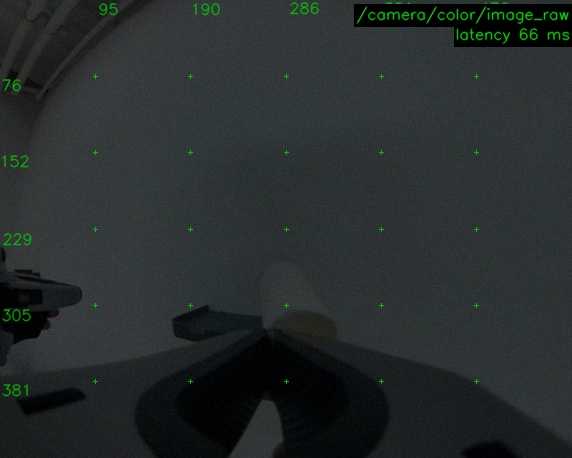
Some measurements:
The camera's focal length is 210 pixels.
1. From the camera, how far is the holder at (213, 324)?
Measured from the camera, the holder at (213, 324) is 0.261 meters away.
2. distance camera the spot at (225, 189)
The distance from the camera to the spot at (225, 189) is 0.328 meters.
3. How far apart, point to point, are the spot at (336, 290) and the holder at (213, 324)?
A string stretched from the spot at (336, 290) to the holder at (213, 324) would measure 0.176 meters.
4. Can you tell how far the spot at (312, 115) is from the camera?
In camera coordinates, the spot at (312, 115) has a depth of 0.305 meters.
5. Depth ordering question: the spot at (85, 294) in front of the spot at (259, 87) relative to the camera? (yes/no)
No
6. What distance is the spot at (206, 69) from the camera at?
From the look of it, the spot at (206, 69) is 0.379 meters from the camera.
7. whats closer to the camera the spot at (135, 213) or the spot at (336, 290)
Of the two, the spot at (135, 213) and the spot at (336, 290), the one nearest the camera is the spot at (336, 290).
